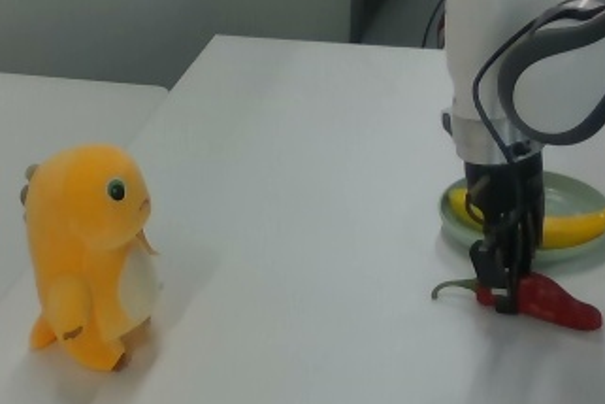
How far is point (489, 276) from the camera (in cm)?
119.9
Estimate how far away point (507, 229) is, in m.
1.176
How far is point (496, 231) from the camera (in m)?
1.171
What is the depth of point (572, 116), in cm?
97.2
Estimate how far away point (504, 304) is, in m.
1.221
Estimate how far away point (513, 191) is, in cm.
114.4
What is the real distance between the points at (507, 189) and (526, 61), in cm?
19.1
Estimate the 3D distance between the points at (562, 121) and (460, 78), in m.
0.149
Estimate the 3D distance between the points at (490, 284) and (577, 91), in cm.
27.8
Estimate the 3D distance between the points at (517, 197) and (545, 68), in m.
0.204
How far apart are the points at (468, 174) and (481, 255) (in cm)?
8.4
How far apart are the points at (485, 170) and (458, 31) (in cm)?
14.7
